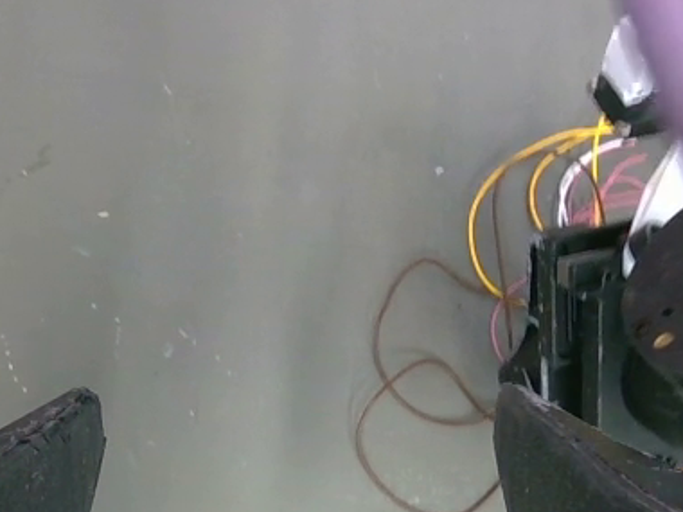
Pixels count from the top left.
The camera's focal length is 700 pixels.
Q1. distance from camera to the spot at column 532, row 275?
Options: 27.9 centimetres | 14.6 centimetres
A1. 27.9 centimetres

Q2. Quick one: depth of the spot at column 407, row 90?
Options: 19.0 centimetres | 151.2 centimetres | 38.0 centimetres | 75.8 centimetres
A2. 38.0 centimetres

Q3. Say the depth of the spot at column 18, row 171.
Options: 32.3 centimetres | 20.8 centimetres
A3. 32.3 centimetres

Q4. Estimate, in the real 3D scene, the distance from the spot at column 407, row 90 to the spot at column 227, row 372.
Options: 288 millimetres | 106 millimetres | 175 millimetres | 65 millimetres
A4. 175 millimetres

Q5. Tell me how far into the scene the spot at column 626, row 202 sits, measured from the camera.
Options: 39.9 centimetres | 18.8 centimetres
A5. 39.9 centimetres

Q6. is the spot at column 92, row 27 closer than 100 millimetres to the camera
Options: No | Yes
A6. No

